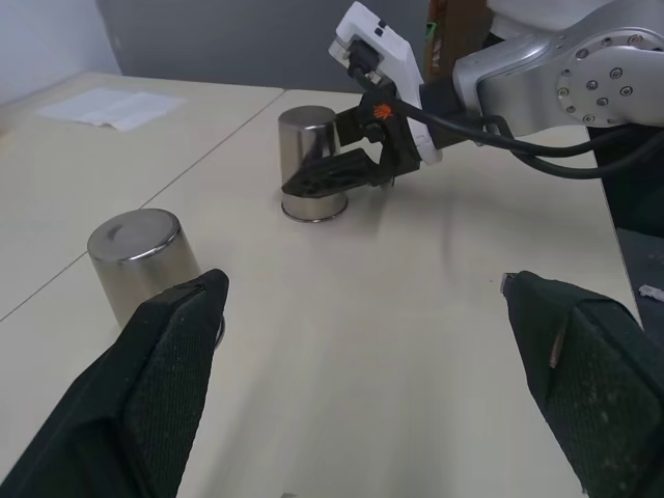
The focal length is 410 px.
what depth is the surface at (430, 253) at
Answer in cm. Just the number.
30.4
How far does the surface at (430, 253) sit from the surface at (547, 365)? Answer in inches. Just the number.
8.9
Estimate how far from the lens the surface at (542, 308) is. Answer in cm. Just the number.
8.2
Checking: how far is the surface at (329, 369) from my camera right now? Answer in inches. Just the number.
9.1
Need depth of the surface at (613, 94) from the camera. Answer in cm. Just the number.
22.6
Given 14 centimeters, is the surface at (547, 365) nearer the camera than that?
Yes.
